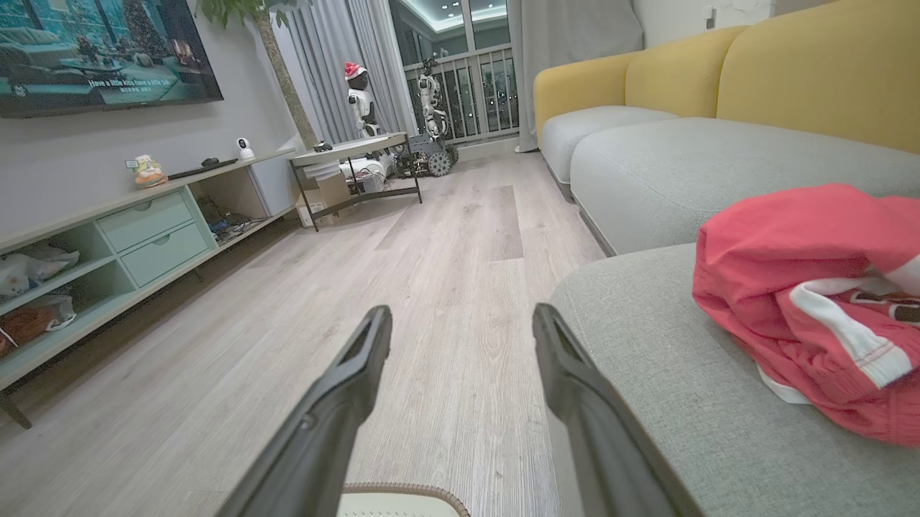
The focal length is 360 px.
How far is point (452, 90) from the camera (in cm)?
365.1
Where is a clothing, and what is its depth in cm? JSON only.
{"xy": [806, 275], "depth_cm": 22.8}
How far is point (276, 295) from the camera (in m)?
1.521
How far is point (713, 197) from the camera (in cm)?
66.0
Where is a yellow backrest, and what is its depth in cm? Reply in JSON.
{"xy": [822, 63], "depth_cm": 92.6}
